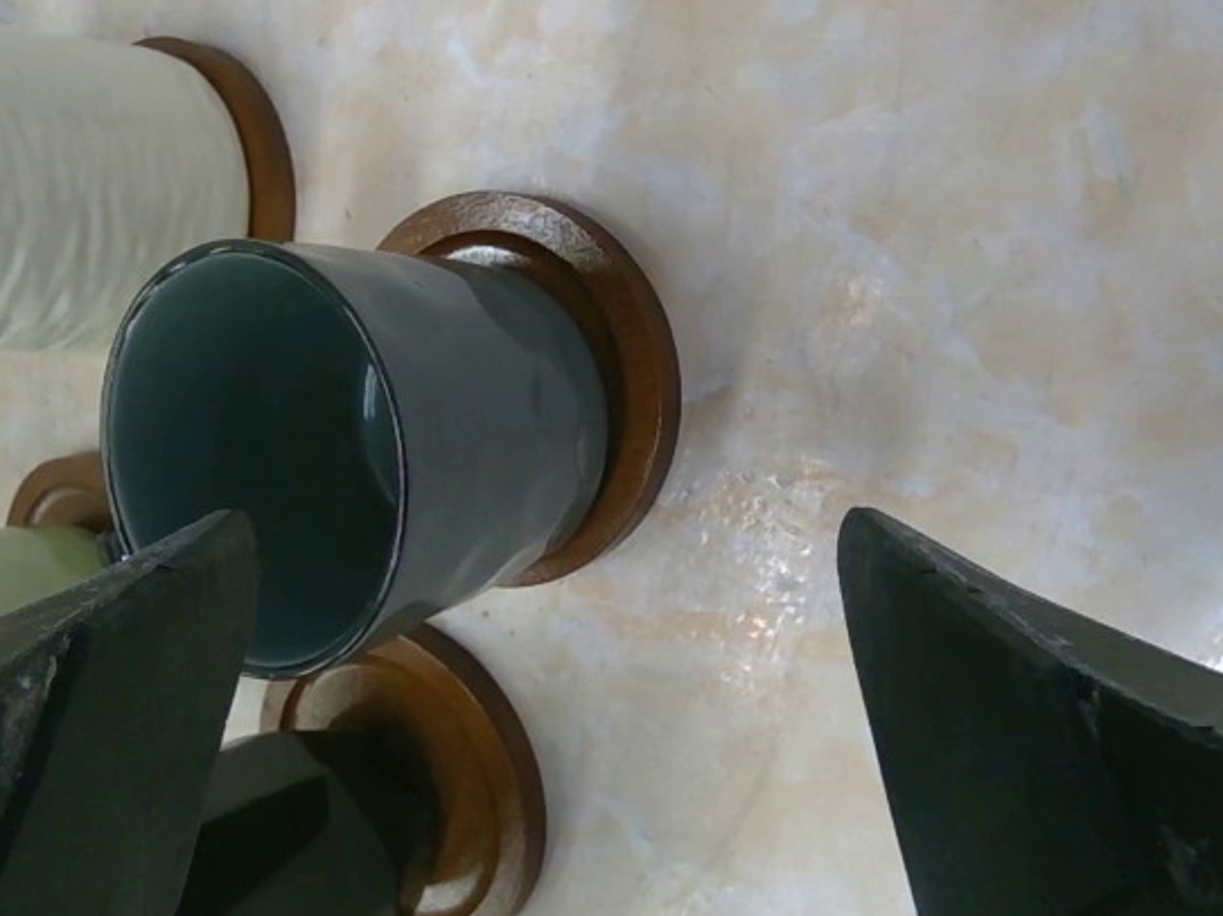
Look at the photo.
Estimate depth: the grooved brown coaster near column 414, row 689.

29.7 cm

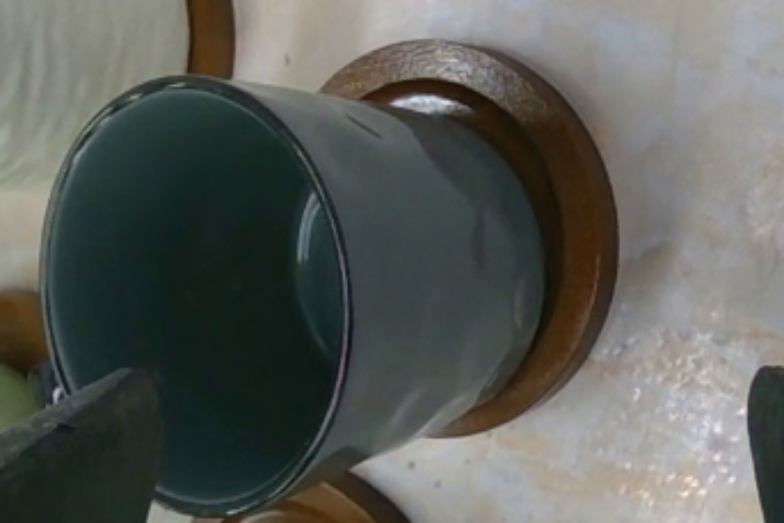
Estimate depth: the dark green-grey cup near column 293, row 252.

27.8 cm

